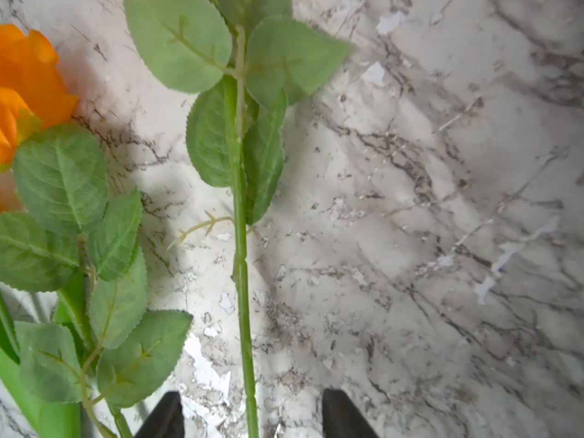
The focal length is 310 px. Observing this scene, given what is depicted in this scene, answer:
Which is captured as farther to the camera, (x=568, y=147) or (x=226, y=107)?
(x=568, y=147)

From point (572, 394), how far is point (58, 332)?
0.226 meters

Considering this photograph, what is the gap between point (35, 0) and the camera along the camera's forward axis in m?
0.168

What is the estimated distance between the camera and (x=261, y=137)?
126 millimetres

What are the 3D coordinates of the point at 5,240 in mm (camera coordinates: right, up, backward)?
(-135, -9, -128)

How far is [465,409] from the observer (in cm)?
13.9

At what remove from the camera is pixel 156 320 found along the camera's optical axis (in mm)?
144

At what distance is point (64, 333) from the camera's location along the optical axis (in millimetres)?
136

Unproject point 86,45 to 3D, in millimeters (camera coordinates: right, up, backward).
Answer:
(-116, 91, -163)

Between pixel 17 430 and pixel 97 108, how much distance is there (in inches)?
6.82

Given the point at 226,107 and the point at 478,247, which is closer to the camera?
the point at 226,107

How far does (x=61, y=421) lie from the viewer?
0.428 ft

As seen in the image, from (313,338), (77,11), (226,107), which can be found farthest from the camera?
(77,11)

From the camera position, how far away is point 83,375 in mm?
131

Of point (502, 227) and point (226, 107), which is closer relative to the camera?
point (226, 107)

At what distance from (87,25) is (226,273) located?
0.500ft

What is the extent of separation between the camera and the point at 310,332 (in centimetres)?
14.4

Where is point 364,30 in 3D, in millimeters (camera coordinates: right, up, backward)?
(32, 81, -156)

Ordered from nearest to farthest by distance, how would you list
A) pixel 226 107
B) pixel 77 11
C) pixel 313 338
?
1. pixel 226 107
2. pixel 313 338
3. pixel 77 11

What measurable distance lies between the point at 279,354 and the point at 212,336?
0.111 feet

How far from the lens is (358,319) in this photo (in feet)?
0.472

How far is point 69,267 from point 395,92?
0.576 ft

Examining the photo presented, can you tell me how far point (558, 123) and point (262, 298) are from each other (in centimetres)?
14.2
